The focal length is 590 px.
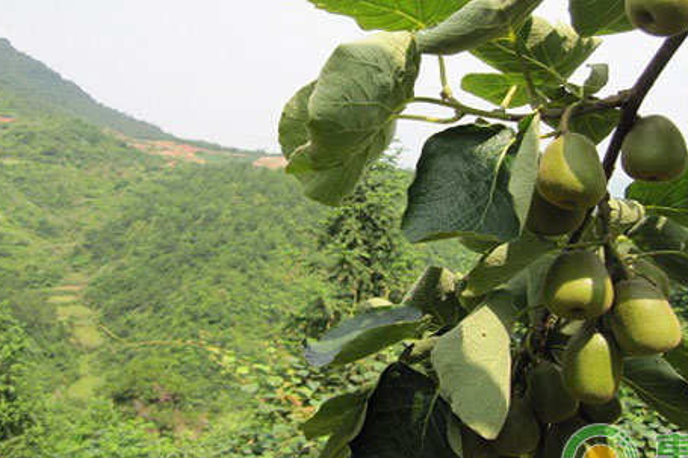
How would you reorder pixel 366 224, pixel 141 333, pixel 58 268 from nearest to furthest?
pixel 366 224 → pixel 141 333 → pixel 58 268

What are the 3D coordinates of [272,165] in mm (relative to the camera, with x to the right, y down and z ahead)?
(-4430, -3981, 37251)

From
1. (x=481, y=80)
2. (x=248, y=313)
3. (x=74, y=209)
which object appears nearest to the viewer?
(x=481, y=80)

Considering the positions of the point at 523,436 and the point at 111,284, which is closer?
the point at 523,436

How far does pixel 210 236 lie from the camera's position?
29.1 metres

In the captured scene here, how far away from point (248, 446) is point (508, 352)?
387 cm

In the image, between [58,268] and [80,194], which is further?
[80,194]

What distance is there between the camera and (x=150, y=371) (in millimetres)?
16746

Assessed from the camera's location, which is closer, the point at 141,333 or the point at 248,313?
the point at 248,313

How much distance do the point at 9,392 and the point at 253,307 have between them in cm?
1330

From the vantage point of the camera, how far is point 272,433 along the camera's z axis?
12.3ft

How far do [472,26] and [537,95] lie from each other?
0.16m

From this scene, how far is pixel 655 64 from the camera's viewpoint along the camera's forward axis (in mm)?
490

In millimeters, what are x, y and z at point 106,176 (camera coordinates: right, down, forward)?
(-18739, -4198, 47452)

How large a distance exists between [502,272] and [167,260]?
31.3m

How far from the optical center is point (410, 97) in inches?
20.7

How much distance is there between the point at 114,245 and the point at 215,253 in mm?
13158

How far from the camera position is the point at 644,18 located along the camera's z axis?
17.6 inches

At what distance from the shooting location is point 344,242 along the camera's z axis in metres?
5.85

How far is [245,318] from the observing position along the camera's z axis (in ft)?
63.6

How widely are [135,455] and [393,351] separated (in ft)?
11.7

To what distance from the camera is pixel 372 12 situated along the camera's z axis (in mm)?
604

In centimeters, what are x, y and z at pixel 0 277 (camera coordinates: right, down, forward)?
(-1773, 249, 3129)
